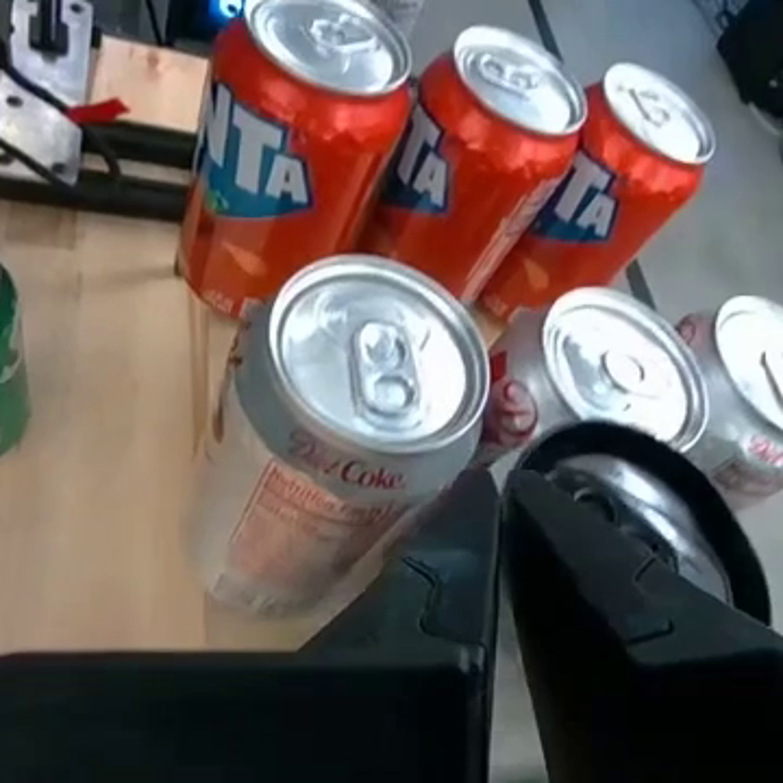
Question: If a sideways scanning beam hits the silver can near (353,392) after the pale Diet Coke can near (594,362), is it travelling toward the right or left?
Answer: left

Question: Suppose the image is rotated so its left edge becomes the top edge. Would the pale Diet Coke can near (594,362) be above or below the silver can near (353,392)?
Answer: below

